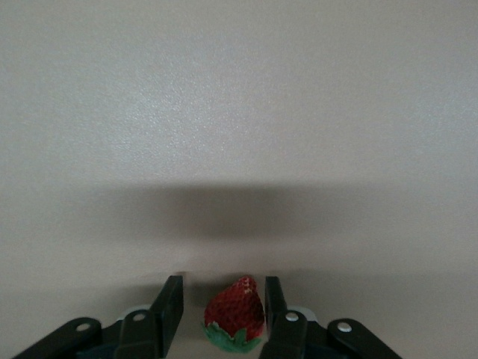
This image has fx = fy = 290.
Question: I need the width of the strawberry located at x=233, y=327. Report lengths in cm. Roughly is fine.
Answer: About 3 centimeters, judging by the image.

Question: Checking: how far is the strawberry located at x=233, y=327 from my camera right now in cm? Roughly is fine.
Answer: 14 centimeters.

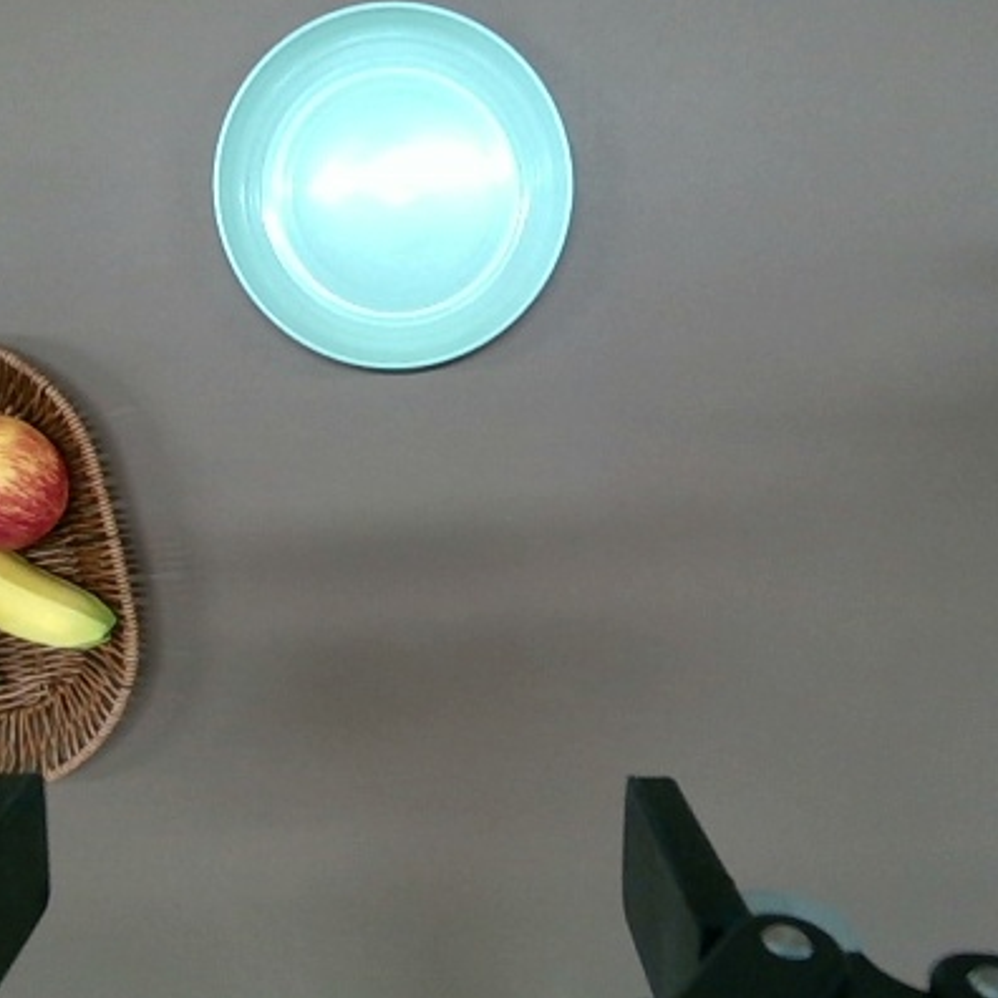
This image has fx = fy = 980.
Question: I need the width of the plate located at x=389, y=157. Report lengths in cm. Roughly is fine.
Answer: About 20 centimeters, judging by the image.

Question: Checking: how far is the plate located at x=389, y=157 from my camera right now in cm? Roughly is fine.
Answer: 55 centimeters.

